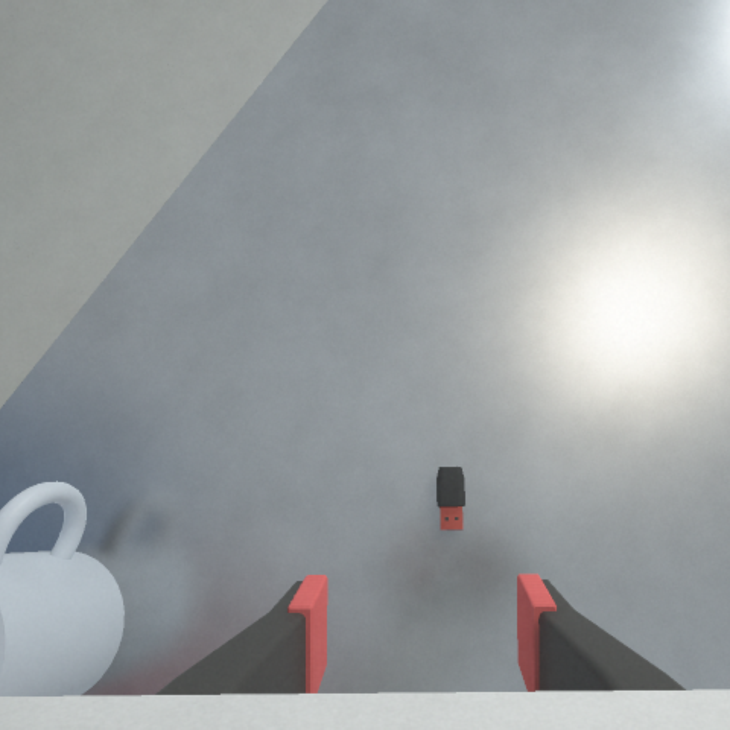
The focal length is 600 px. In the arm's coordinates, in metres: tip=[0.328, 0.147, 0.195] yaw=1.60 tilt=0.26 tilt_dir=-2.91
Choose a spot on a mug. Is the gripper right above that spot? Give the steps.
Mug: at (32, 609)
Spot straight below the gripper: (440, 571)
Gap right in the picture ≈ -0.170 m
Gap up in the picture ≈ -0.009 m
Picture right, in the arm's axes = (cos(yaw), sin(yaw)) = (cos(1.60), sin(1.60)) = (-0.029, 1.000)
Picture up, in the arm's axes = (-sin(yaw), cos(yaw)) = (-1.000, -0.029)
Move = gap right × picture right + gap up × picture up = -0.170 × (-0.029, 1.000) + (-0.009) × (-1.000, -0.029) = (0.014, -0.170) m
New position = tip + move = (0.328, 0.147) + (0.014, -0.170) = (0.342, -0.023) m
Length of the move = √(0.014² + (-0.170)²) = 0.171 m
Lined up (within 0.02 m)? 0.171 ≥ 0.02, so no
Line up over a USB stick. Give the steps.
USB stick: at (450, 498)
Spot straight below the gripper: (440, 571)
Gap right in the picture ≈ 0.006 m
Gap up in the picture ≈ 0.038 m
Picture right, in the arm's axes = (cos(yaw), sin(yaw)) = (cos(1.60), sin(1.60)) = (-0.029, 1.000)
Picture up, in the arm's axes = (-sin(yaw), cos(yaw)) = (-1.000, -0.029)
Move = gap right × picture right + gap up × picture up = 0.006 × (-0.029, 1.000) + 0.038 × (-1.000, -0.029) = (-0.038, 0.005) m
New position = tip + move = (0.328, 0.147) + (-0.038, 0.005) = (0.290, 0.152) m
Length of the move = √((-0.038)² + 0.005²) = 0.038 m
Lined up already (within 0.02 m)? 0.038 ≥ 0.02, so no
